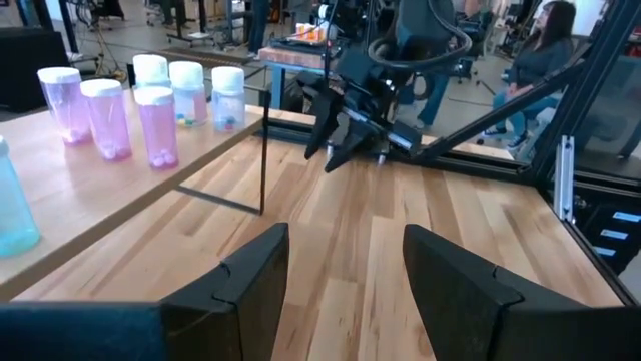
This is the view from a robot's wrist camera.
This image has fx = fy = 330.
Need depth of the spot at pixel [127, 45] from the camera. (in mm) 4050mm
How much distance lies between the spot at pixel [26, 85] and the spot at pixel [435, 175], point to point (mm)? 3230mm
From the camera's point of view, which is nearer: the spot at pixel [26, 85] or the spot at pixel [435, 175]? the spot at pixel [435, 175]
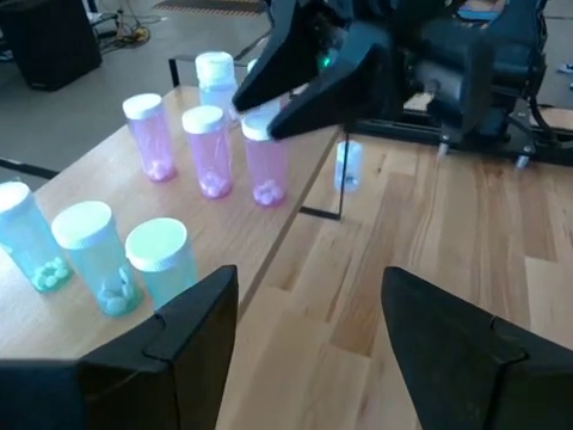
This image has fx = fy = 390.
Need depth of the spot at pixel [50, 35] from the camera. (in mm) 2666mm
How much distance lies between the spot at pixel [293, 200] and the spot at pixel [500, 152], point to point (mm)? 405mm
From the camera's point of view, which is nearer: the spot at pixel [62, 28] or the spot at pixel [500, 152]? the spot at pixel [500, 152]
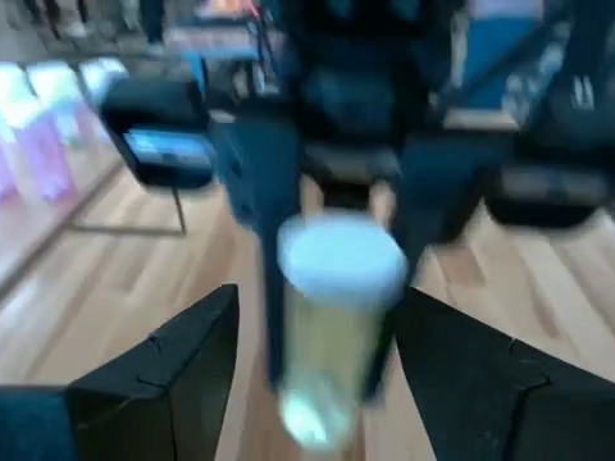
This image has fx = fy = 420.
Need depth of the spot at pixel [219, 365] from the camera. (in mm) 81mm
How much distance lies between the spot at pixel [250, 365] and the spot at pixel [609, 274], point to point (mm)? 370mm
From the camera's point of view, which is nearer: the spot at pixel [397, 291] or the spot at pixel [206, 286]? the spot at pixel [397, 291]
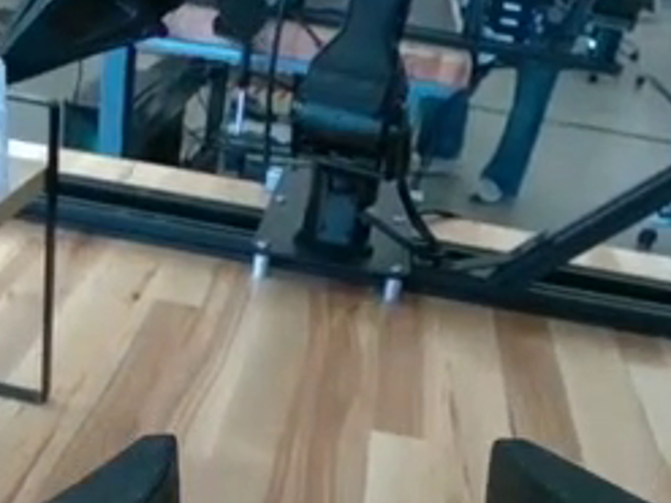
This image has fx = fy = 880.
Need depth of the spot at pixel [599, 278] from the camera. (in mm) 743mm
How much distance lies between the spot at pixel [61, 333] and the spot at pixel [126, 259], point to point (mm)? 123mm
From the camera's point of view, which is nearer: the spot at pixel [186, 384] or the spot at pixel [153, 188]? the spot at pixel [186, 384]
